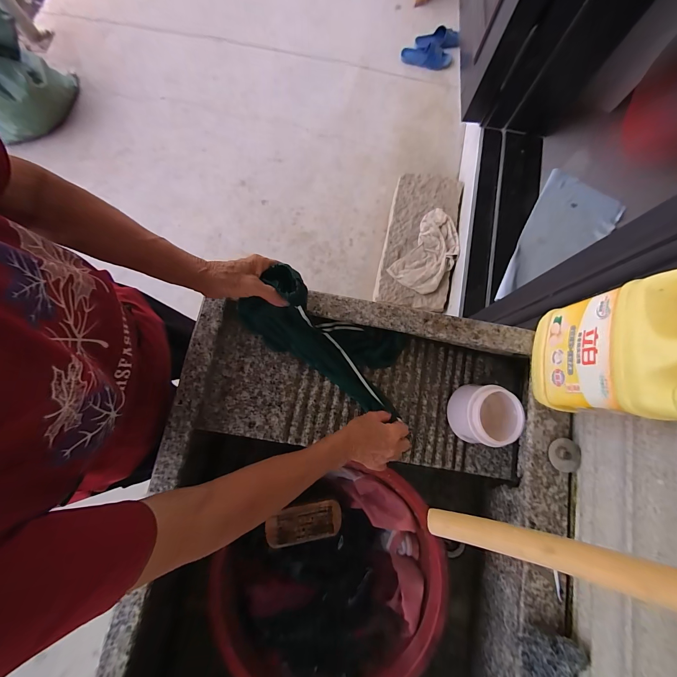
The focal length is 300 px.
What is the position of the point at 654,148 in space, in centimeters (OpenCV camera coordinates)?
(110.7, -66.6, 106.5)

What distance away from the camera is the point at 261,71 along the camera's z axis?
148.3 centimetres

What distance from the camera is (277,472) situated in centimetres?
36.8

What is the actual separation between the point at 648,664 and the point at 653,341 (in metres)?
0.32

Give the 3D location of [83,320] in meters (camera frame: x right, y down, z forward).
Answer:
(-0.242, -0.017, 0.289)

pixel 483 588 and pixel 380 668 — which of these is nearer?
pixel 380 668

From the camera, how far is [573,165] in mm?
1122

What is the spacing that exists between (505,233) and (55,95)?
2.00m

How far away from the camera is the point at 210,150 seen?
1.38 m

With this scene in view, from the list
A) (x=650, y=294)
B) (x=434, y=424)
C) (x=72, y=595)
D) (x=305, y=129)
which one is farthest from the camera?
(x=305, y=129)

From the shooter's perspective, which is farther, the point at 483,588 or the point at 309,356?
the point at 483,588

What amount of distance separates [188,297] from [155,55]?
134.5 centimetres

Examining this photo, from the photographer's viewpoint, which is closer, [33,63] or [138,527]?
[138,527]

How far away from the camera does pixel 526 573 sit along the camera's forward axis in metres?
0.42

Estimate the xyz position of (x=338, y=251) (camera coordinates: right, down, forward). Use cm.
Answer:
(0.1, -37.1, 130.0)

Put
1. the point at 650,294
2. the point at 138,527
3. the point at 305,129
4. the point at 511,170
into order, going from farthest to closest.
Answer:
the point at 305,129 > the point at 511,170 > the point at 650,294 > the point at 138,527

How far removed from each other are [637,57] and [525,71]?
0.38 m

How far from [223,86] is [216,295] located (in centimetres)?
167.8

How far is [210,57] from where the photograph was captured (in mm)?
1519

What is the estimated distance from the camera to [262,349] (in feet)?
1.64

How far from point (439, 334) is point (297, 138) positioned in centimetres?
139.6

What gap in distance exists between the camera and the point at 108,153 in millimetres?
1500

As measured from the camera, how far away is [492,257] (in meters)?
1.06
